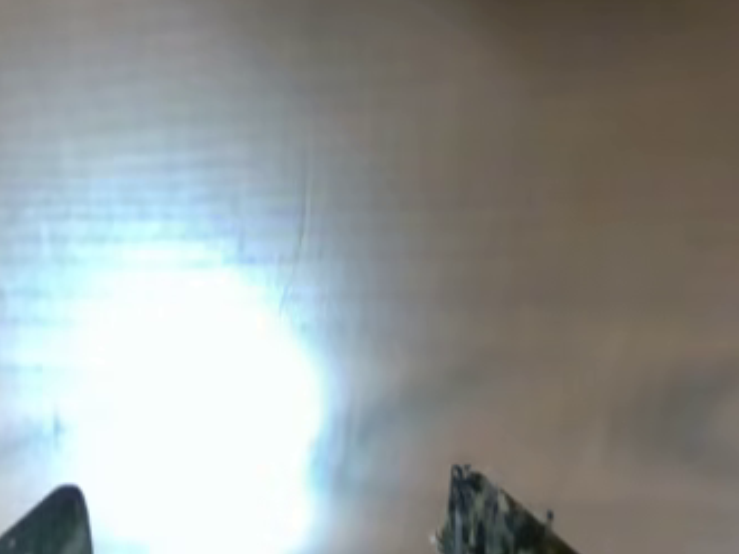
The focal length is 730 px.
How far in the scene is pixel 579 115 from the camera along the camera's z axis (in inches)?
6.94

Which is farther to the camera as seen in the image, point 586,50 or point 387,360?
point 387,360

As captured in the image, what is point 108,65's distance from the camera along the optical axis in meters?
0.157

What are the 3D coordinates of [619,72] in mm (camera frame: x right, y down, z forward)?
(55, -46, 173)

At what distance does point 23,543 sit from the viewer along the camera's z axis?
0.072 meters

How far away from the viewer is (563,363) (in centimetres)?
20.4

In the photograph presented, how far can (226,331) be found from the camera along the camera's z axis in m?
0.188

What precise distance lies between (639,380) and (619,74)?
8.3cm

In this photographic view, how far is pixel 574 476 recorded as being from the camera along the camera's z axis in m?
0.220

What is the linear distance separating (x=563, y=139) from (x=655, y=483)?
0.109 m

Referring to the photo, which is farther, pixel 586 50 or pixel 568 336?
pixel 568 336

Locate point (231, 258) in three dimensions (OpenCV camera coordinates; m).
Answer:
(-0.035, -0.005, 0.180)

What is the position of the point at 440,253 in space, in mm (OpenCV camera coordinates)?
(17, -6, 186)

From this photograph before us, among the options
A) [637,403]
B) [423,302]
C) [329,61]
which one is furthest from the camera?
[637,403]

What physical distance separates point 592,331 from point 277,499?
100mm

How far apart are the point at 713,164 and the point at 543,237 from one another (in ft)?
0.135

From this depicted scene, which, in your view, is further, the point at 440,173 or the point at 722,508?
the point at 722,508

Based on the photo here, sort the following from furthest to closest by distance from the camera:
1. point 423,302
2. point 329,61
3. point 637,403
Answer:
point 637,403 > point 423,302 > point 329,61

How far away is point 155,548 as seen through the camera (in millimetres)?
216

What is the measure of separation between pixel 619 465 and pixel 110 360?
147 mm

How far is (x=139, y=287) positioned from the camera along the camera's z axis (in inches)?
7.09

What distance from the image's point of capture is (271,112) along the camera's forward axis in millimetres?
167

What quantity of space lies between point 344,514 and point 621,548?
86 mm
